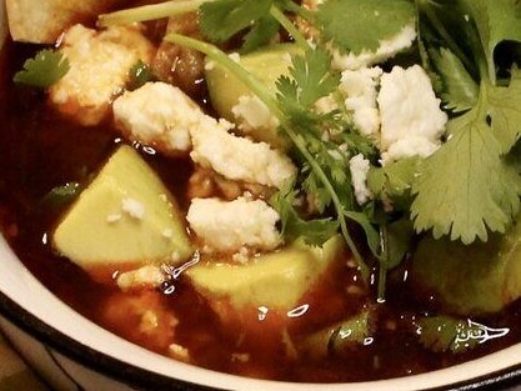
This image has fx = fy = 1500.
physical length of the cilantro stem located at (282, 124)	5.6 cm
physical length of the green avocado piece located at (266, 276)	2.7 cm
